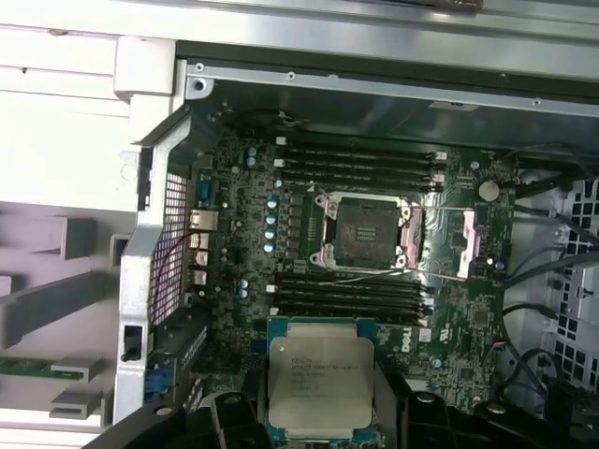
checking depth order, the cpu seen at column 320, row 379 or the motherboard socket seen at column 365, row 229 nearer the camera?

cpu

Which of these is closer to the viewer: pixel column 477, row 109 or pixel column 542, row 194?

pixel column 477, row 109

Does pixel column 137, row 420 fall at a range of less than 44mm from the camera?

No.

What's nearer the camera in this picture, pixel column 364, row 179 or pixel column 592, row 123?

pixel column 592, row 123

